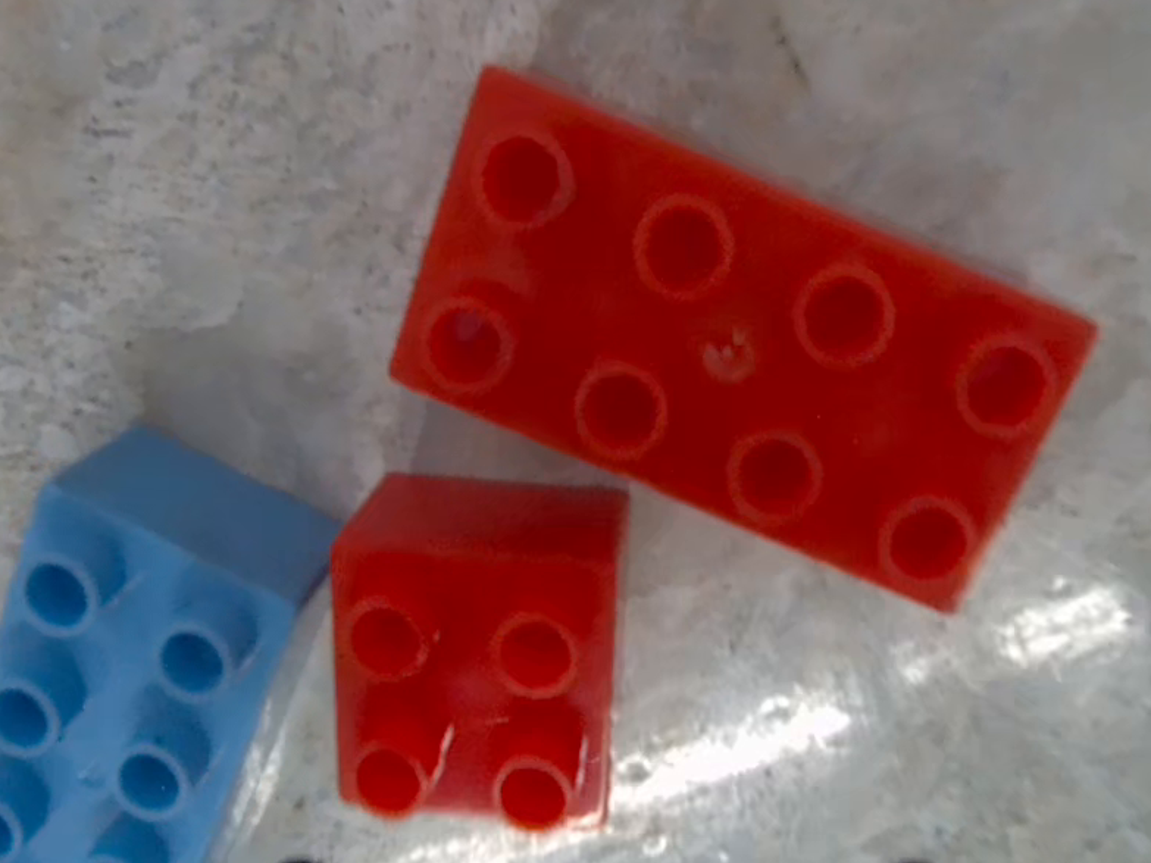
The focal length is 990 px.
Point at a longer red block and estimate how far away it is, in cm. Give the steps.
Position in the image: (679, 324)
Opposite edges: (437, 218), (1026, 471)
Apparent size = √((1026 − 437)² + (471 − 218)²) = 641 px
Physical size ≈ 6.3 cm
Distance from the camera = focal length × physical size ÷ apparent size = 990 × 6.3 ÷ 641 = 9.7 cm
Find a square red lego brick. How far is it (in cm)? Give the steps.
Position in the image: (474, 568)
Opposite edges: (335, 644), (613, 661)
Apparent size = √((613 − 335)² + (661 − 644)²) = 279 px
Physical size ≈ 2.9 cm
Distance from the camera = focal length × physical size ÷ apparent size = 990 × 2.9 ÷ 279 = 10.3 cm
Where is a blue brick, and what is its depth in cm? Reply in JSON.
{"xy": [171, 562], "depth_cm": 11.1}
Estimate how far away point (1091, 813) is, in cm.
12.9
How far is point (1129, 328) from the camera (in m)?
0.113
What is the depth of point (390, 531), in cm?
10.9
